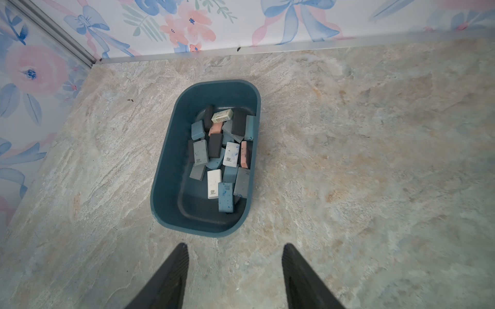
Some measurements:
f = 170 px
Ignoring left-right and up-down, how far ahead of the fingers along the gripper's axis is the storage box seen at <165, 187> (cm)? Looks like 18.4 centimetres.
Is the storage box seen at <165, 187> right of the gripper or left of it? For the storage box seen at <165, 187>, it's left.
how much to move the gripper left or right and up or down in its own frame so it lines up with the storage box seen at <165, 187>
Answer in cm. You'd move 12.4 centimetres left and 9.6 centimetres down.
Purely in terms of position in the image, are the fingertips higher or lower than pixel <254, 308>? In the image, the fingertips appear higher than pixel <254, 308>.
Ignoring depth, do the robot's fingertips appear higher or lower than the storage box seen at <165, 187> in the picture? In the picture, the robot's fingertips appear lower than the storage box seen at <165, 187>.
